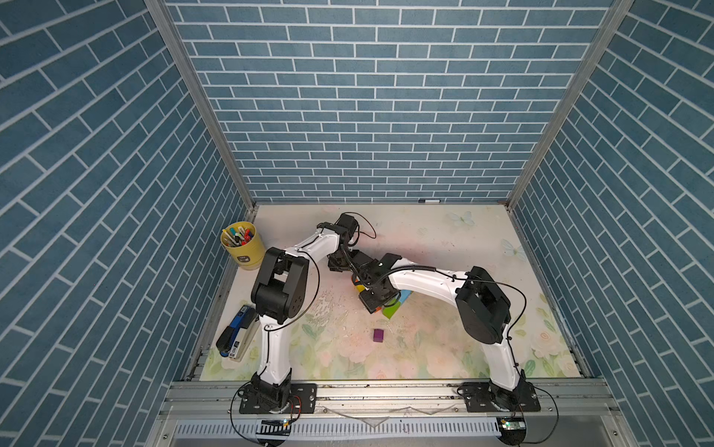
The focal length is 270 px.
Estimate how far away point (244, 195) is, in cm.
121.4
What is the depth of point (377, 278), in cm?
66.2
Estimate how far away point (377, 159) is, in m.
1.092
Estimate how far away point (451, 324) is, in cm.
89.4
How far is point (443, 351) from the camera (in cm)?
84.0
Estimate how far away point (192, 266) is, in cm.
87.4
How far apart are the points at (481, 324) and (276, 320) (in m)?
0.400
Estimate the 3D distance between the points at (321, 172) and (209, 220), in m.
0.454
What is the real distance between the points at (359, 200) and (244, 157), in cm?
50.8
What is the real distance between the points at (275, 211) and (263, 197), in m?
0.101
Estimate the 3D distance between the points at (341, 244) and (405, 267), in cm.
20.6
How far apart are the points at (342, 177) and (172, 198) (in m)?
0.602
